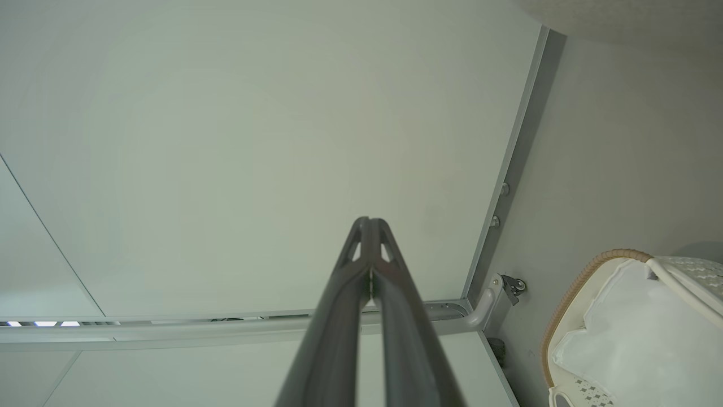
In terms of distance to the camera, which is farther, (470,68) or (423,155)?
(423,155)

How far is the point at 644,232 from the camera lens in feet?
1.42

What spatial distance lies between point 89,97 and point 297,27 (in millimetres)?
434

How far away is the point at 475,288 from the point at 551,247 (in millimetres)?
374

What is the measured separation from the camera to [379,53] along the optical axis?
0.55m

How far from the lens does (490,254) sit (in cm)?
90.2

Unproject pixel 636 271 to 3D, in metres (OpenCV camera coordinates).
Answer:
(0.344, 0.085, 0.332)

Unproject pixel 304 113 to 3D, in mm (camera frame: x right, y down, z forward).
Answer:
(-124, -194, 601)

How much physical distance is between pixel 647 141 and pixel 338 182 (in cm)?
58.4

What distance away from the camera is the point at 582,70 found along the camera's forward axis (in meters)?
0.54

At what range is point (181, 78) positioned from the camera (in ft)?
1.74

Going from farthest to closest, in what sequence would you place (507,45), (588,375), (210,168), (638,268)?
(210,168) > (507,45) > (588,375) > (638,268)

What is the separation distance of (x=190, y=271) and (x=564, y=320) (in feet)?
2.84

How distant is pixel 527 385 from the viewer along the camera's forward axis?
0.72 meters

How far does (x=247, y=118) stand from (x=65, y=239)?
0.58 meters

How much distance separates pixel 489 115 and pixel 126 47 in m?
0.75

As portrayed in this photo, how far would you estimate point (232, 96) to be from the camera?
563 mm

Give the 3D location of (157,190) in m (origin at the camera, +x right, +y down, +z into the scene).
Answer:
(-0.475, -0.029, 0.633)

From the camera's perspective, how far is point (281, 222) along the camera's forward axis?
2.373 feet

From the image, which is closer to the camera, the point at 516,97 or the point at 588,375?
the point at 588,375

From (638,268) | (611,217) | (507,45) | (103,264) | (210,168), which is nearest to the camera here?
(638,268)

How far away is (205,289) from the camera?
80.4 centimetres

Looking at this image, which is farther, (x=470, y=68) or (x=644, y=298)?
(x=470, y=68)
